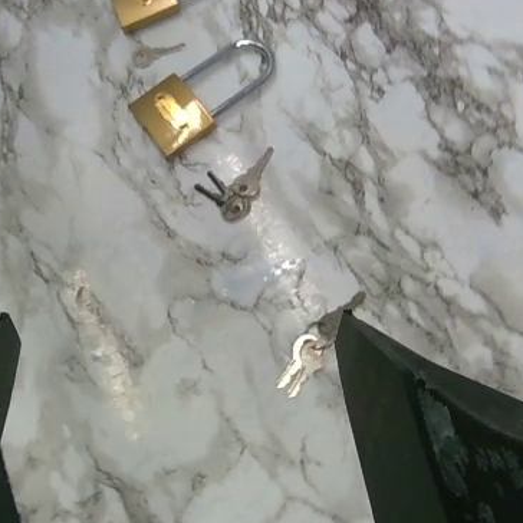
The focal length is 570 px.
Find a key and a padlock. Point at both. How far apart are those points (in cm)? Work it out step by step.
Key: at (144, 56), depth ≈ 46.1 cm
Padlock: at (170, 111), depth ≈ 42.6 cm
Gap across the image ≈ 5.9 cm
Depth gap = 46.1 - 42.6 = 3.5 cm
Straight-line distance = sqrt(gap across the image^2 + depth gap^2) = sqrt(5.9^2 + 3.5^2) = 6.9 cm
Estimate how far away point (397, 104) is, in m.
0.409
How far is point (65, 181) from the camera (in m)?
0.444
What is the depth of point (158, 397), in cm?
38.5
